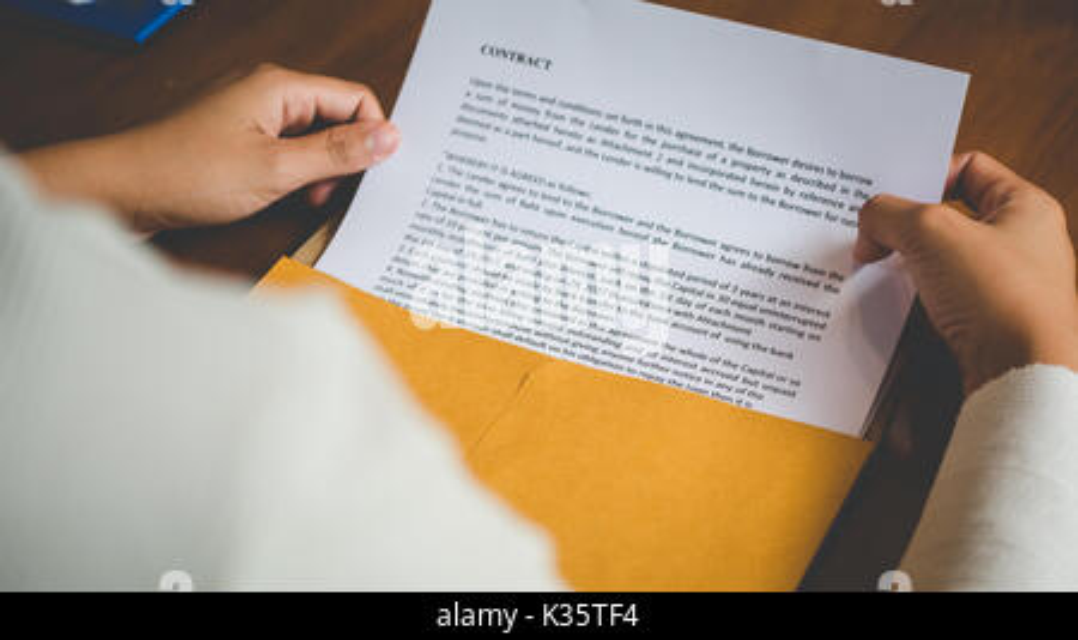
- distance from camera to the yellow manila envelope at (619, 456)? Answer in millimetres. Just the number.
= 381
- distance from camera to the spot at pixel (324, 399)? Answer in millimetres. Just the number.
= 258
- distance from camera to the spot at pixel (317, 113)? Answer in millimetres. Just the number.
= 484
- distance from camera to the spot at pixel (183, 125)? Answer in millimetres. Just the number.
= 458
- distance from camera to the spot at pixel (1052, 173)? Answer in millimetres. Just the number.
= 454
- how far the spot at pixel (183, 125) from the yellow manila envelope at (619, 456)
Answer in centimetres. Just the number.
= 24.6
